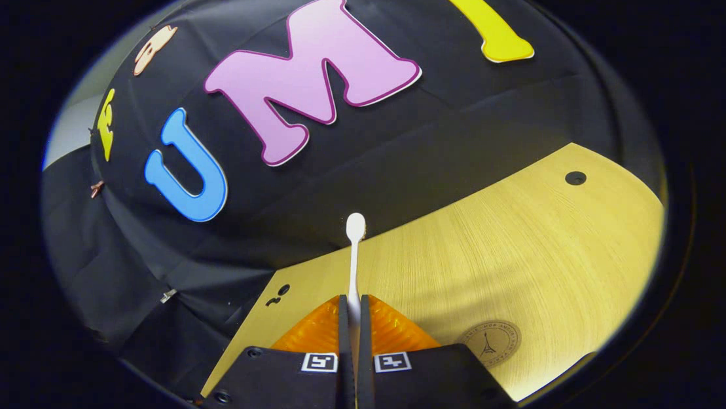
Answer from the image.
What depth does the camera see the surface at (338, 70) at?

30.2 centimetres

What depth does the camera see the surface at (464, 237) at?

37.7 centimetres

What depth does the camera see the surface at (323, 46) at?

27.2 centimetres

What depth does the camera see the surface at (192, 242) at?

57.2 centimetres

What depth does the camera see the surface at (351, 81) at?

31.9 centimetres

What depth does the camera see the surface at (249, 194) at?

47.3 centimetres

